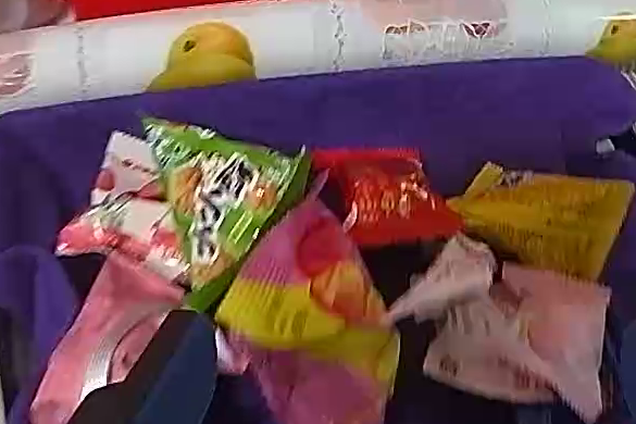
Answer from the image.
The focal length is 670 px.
**Which side edge of the image does the red packet at pixel (394, 195) fail to be nearer to than the yellow packet at pixel (546, 219), right or left?**
right

**A tray lid slides in from the camera's right side. Which is hidden first: the fruit-print roll or the yellow packet at pixel (546, 219)?**
the yellow packet

**If the fruit-print roll tows the red packet at pixel (394, 195) behind it, which way is the pair heading in the image, right or left?**
left

